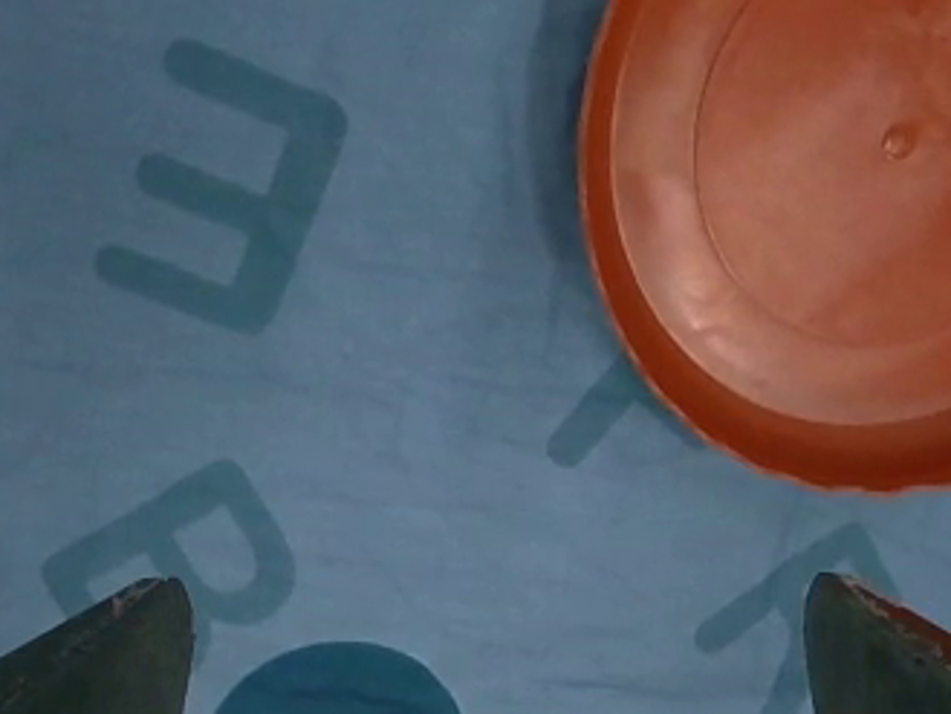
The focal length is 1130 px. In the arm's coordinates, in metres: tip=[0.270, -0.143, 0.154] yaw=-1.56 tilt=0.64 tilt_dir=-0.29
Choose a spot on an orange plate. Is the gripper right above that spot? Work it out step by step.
Orange plate: pixel (923, 125)
Going straight down, the gripper lands at: (381, 396)
Gap right in the picture ≈ 0.137 m
Gap up in the picture ≈ 0.063 m
Picture right, in the arm's axes = (cos(yaw), sin(yaw)) = (cos(-1.56), sin(-1.56)) = (0.011, -1.000)
Picture up, in the arm's axes = (-sin(yaw), cos(yaw)) = (1.000, 0.011)
Move = gap right × picture right + gap up × picture up = 0.137 × (0.011, -1.000) + 0.063 × (1.000, 0.011) = (0.065, -0.136) m
Goal = tip + move = (0.270, -0.143) + (0.065, -0.136) = (0.335, -0.279) m
Distance to move = √(0.065² + (-0.136)²) = 0.151 m
Lined up (within 0.02 m)? 0.151 ≥ 0.02, so no
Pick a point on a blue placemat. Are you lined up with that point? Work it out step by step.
Blue placemat: pixel (114, 108)
Going straight down, the gripper lands at: (381, 396)
Gap right in the picture ≈ -0.057 m
Gap up in the picture ≈ 0.068 m
Picture right, in the arm's axes = (cos(yaw), sin(yaw)) = (cos(-1.56), sin(-1.56)) = (0.011, -1.000)
Picture up, in the arm's axes = (-sin(yaw), cos(yaw)) = (1.000, 0.011)
Move = gap right × picture right + gap up × picture up = -0.057 × (0.011, -1.000) + 0.068 × (1.000, 0.011) = (0.067, 0.058) m
Goal = tip + move = (0.270, -0.143) + (0.067, 0.058) = (0.337, -0.085) m
Distance to move = √(0.067² + 0.058²) = 0.089 m
Lined up (within 0.02 m)? 0.089 ≥ 0.02, so no
